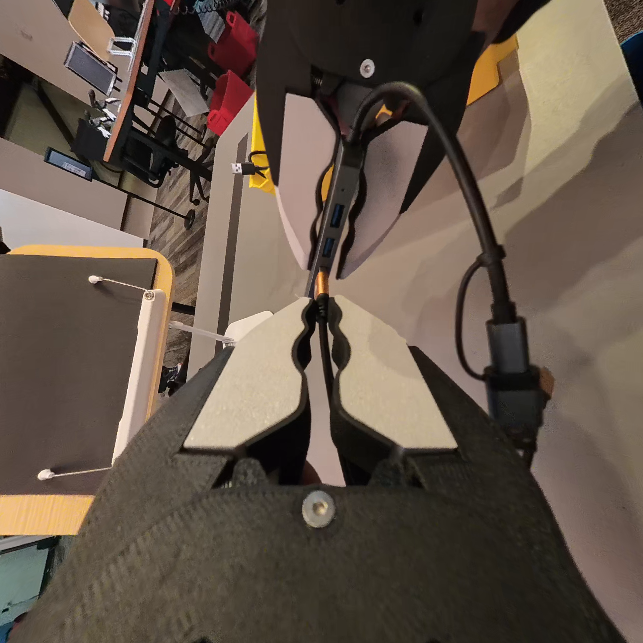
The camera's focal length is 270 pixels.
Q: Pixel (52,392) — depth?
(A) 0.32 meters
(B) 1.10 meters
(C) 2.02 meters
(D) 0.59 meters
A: A
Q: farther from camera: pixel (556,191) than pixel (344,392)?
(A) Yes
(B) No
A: A
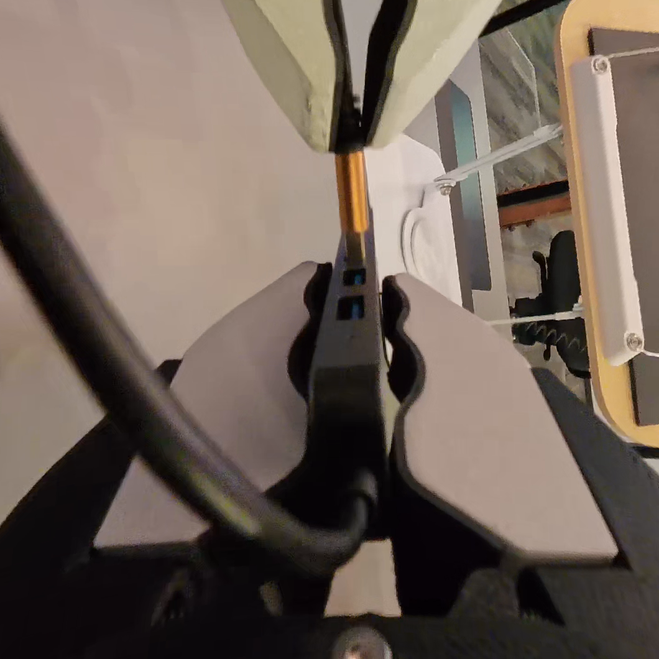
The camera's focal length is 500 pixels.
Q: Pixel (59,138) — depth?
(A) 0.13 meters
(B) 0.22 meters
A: B
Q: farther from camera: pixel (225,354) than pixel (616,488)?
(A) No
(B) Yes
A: B
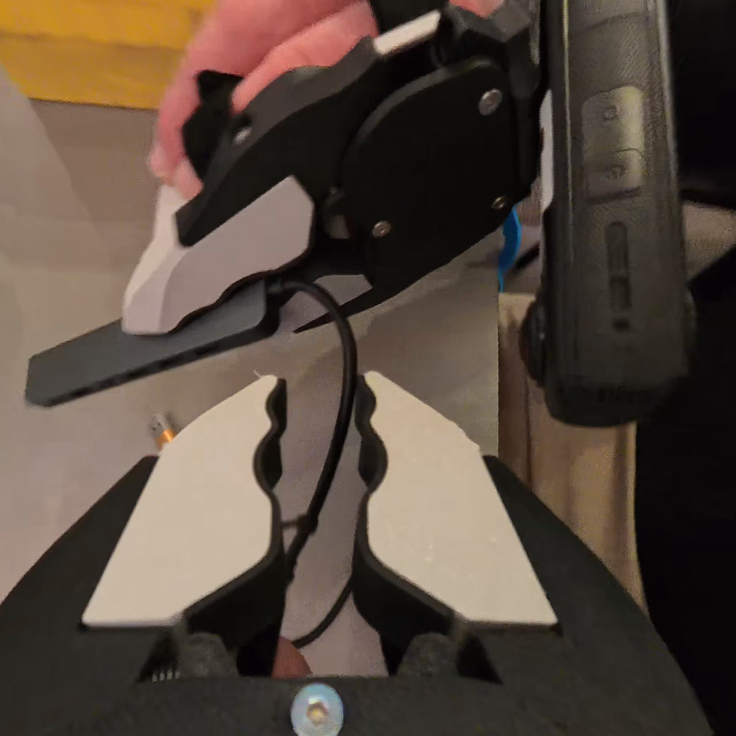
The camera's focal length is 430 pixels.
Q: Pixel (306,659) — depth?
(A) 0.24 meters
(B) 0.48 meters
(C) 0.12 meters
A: A
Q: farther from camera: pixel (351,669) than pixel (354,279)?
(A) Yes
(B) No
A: A
